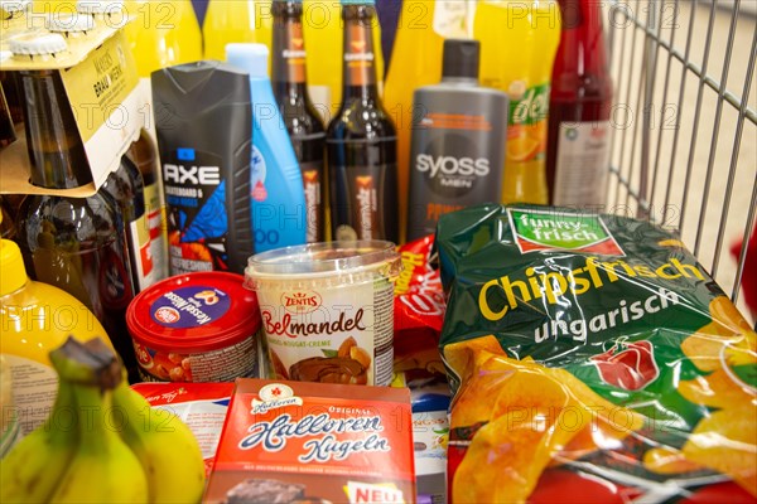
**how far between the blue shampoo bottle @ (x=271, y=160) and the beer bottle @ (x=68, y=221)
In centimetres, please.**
Roughly 17.0 cm

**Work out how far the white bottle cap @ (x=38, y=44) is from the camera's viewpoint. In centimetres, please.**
Roughly 63.4 cm

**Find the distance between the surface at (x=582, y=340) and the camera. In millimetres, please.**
Roughly 653 mm

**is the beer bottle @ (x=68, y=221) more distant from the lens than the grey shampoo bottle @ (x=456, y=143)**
No

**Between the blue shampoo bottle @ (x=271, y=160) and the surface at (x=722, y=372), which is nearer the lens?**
The surface at (x=722, y=372)

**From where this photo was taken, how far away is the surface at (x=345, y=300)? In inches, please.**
Roughly 26.8 in

